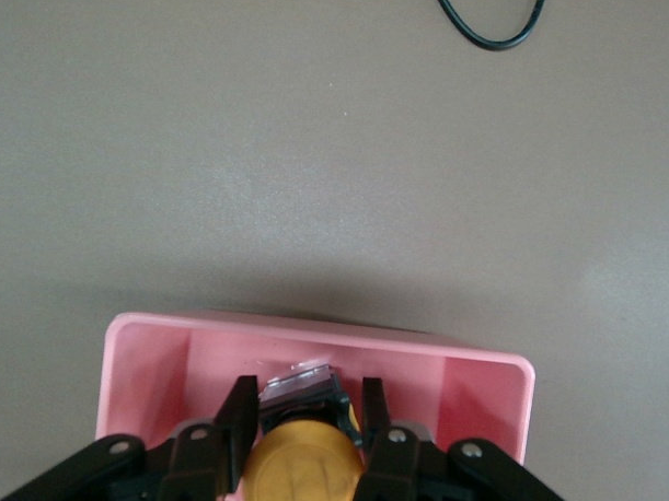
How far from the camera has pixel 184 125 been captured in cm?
20.9

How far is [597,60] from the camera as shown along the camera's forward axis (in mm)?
222

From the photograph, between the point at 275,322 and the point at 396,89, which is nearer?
the point at 275,322

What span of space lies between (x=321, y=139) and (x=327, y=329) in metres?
0.098

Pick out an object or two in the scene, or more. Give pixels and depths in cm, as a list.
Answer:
- yellow button (300, 467): 13.0 cm

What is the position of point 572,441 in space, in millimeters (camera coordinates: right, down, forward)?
(125, 101, 220)

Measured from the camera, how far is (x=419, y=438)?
142 millimetres

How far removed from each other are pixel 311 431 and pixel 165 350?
7.6cm

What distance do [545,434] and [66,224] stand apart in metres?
0.265

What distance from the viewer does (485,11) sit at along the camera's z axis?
218mm

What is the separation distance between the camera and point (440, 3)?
8.53 inches

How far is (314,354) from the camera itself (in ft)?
0.686

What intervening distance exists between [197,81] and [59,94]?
2.62 inches

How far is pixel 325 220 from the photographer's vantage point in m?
0.213

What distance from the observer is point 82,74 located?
0.207m

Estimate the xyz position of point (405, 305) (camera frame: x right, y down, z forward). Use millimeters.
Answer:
(36, 28, 215)

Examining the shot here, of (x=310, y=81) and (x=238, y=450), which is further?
(x=310, y=81)
